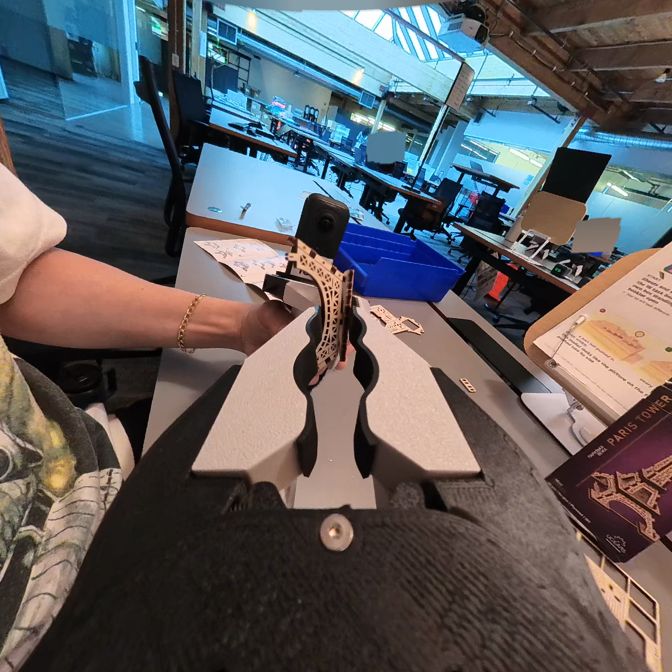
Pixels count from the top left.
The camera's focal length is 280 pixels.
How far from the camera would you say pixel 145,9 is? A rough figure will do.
Around 460 cm.
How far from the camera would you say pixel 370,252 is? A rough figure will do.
Around 81 cm.
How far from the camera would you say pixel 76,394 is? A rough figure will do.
Around 71 cm.
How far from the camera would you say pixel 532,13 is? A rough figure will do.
Around 425 cm.
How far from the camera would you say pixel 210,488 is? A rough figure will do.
Around 6 cm.
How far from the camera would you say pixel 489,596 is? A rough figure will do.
Around 4 cm.
